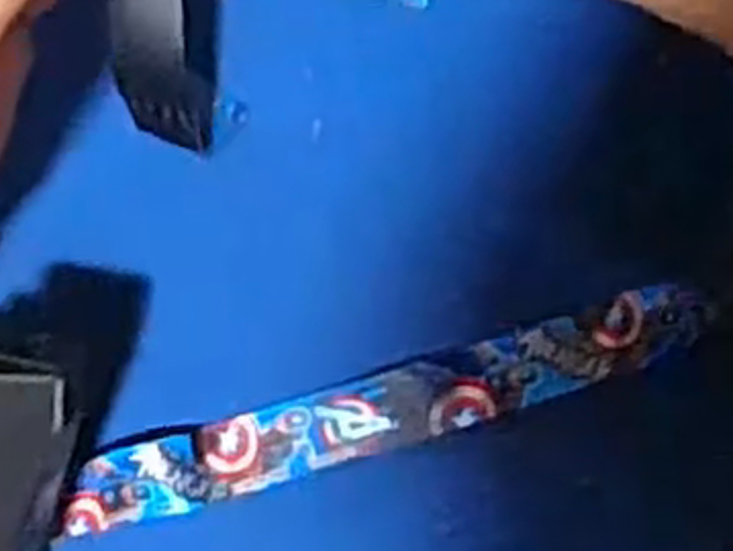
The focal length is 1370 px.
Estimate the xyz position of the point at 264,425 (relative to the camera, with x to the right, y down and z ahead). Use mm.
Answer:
(-27, 40, 365)

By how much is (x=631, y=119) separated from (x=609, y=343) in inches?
2.36

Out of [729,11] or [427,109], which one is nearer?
[729,11]

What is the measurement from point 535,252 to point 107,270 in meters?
0.12

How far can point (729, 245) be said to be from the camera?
355 millimetres

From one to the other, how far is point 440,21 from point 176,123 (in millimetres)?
75

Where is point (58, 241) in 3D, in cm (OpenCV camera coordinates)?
(-8.2, -0.9, 36.7)

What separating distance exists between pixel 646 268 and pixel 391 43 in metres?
0.09

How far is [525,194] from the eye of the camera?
369 mm

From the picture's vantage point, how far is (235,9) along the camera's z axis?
1.186 feet

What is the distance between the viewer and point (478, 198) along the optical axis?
1.217ft

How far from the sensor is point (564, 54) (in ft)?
1.19

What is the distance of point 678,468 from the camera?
0.37 metres

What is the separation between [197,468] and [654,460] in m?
0.12

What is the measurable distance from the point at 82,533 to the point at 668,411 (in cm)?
15.9

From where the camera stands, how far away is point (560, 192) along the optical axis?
0.37 meters

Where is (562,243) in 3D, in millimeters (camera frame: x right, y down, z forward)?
(53, -9, 368)

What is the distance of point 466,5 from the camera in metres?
0.36

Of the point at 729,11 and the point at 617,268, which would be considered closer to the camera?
the point at 729,11

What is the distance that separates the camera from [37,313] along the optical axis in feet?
1.21
